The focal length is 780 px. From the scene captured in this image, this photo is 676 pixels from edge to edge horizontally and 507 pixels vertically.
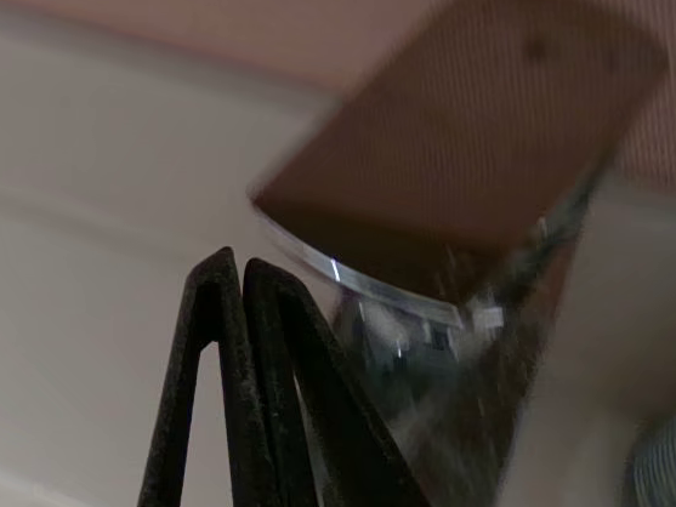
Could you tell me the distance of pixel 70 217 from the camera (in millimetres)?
306

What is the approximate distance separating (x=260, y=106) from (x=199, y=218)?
0.059 m

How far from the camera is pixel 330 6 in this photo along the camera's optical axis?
0.792 ft

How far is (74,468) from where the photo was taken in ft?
0.804

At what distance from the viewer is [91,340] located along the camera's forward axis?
275 mm

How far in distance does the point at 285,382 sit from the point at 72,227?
0.228 meters

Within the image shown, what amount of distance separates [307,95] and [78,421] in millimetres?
134

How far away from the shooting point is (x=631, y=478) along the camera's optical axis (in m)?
0.249

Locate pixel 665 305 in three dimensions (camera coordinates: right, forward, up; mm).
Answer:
(97, 257, -16)

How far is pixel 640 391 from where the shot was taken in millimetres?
278

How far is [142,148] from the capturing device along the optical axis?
0.280 metres

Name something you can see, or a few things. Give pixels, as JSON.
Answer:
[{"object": "faucet", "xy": [454, 227]}]

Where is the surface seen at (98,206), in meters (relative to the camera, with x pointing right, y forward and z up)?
(-0.097, 0.305, 0.019)

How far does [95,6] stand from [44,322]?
0.114m

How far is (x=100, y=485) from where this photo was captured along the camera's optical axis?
0.243 meters
